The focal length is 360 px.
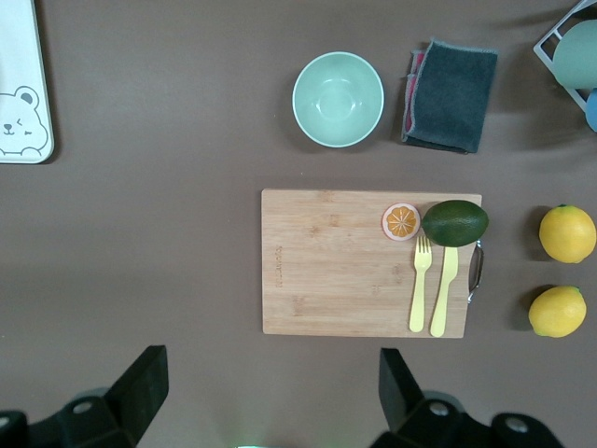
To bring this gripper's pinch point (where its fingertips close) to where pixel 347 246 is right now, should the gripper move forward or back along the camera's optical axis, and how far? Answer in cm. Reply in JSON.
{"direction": "forward", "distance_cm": 39.2}

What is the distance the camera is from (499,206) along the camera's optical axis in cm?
54.8

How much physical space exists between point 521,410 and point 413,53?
620 millimetres

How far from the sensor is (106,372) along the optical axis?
24.84 inches

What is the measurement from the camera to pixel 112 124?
1.764 feet

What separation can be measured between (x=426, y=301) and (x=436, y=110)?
28.9 centimetres

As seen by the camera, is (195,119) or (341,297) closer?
(195,119)

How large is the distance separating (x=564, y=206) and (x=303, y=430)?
0.565 metres

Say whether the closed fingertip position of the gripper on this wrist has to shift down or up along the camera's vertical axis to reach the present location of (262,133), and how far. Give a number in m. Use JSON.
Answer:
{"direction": "up", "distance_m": 0.197}

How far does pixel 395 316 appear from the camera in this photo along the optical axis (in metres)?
0.582

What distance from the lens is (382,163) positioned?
0.540 m

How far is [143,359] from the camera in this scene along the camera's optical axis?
135 millimetres

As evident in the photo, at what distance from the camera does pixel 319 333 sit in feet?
1.943

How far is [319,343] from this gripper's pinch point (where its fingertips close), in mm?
467

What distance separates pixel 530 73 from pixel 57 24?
67.5cm

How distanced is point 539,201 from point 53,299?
2.619ft

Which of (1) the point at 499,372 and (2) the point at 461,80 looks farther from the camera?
(1) the point at 499,372

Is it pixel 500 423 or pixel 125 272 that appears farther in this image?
pixel 125 272

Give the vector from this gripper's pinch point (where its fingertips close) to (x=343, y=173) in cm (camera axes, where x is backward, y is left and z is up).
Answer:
(-38.1, -7.5, 13.9)

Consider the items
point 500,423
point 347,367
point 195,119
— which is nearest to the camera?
point 500,423

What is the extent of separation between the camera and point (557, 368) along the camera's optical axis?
605 mm

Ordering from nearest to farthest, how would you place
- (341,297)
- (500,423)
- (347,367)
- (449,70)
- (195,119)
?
(500,423), (449,70), (195,119), (341,297), (347,367)

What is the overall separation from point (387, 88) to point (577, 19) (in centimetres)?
26.6

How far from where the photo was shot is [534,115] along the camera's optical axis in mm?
518

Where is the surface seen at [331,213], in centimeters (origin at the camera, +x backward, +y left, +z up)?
(-54.5, -4.6, 1.8)

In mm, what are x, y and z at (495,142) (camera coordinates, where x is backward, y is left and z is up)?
(-528, -287, 123)

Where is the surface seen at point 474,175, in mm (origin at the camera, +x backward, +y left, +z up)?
(-540, -261, 74)
